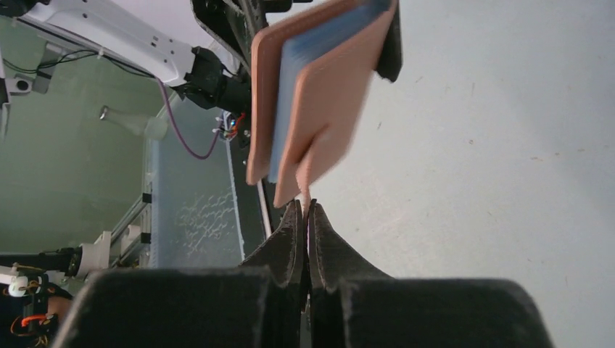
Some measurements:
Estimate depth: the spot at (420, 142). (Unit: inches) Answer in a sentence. The spot at (420, 142) appears at a camera distance of 13.9 inches.
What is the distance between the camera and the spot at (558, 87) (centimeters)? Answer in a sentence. The range from the camera to the spot at (558, 87) is 27.2 centimeters.
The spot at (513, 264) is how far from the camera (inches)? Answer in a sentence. In camera coordinates, the spot at (513, 264) has a depth of 10.4 inches.
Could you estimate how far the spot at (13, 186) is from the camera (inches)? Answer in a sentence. The z-distance from the camera to the spot at (13, 186) is 54.1 inches.
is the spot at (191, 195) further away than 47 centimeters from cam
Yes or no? Yes
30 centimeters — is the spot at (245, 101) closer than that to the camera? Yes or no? No
